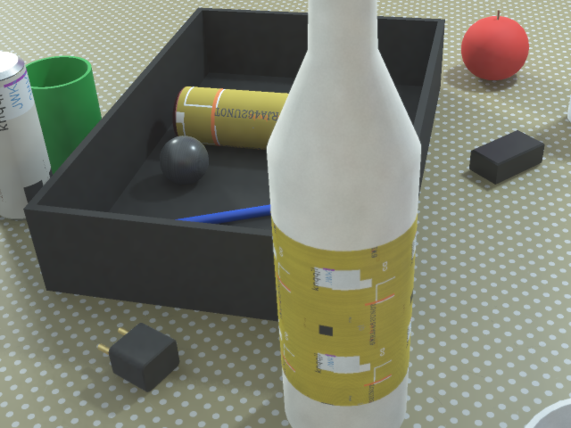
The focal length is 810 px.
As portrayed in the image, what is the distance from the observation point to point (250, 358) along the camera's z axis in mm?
545

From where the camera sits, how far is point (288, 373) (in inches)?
18.42

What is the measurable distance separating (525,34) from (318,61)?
0.534 m

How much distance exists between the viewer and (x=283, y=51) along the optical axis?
86.6cm

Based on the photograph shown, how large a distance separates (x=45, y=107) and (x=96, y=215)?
17.8 cm

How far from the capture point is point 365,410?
0.459 meters

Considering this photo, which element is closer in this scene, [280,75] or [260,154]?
[260,154]

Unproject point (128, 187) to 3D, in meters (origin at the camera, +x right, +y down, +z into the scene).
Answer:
(-0.138, -0.023, 0.718)

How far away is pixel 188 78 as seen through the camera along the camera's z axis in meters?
0.843

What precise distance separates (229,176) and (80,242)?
185mm

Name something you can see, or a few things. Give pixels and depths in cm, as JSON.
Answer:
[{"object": "block", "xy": [506, 157], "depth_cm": 69.5}, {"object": "plug", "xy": [143, 356], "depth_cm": 51.6}, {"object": "can", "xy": [227, 116], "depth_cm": 73.1}]

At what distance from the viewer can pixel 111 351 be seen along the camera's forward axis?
52.3cm

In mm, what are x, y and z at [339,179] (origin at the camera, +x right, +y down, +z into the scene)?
(25, -16, 370)

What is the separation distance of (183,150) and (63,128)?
10.8 cm

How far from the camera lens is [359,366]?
17.22 inches

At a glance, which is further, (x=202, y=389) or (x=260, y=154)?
(x=260, y=154)

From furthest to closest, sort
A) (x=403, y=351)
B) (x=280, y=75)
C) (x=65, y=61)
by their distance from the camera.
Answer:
(x=280, y=75)
(x=65, y=61)
(x=403, y=351)

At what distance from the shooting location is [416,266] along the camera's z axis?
0.615 metres
